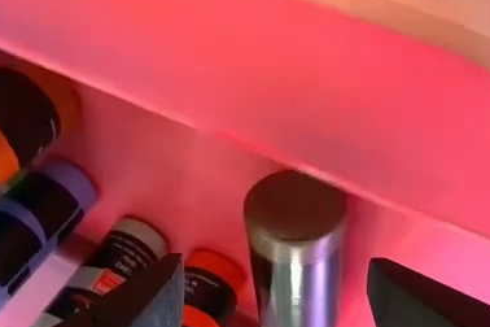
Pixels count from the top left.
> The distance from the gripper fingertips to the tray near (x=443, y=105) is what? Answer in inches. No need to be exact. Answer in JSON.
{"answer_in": 2}
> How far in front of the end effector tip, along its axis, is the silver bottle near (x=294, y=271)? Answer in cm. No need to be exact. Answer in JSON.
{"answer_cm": 3}
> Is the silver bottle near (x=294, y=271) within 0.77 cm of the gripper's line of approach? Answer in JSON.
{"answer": false}
